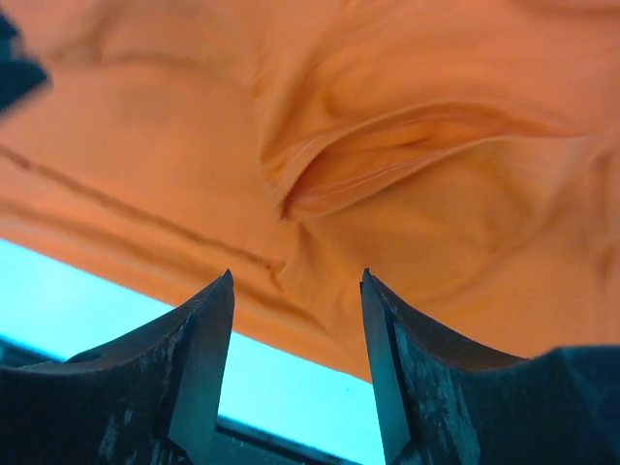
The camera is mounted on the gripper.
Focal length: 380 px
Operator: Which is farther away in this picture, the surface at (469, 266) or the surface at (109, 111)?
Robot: The surface at (109, 111)
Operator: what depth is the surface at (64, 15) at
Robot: 0.249 m
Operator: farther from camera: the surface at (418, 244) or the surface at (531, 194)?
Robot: The surface at (418, 244)
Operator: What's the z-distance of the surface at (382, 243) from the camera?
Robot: 0.220 m
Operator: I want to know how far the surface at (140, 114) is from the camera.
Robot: 0.257 m
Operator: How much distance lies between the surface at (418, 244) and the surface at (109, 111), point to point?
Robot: 0.228 m
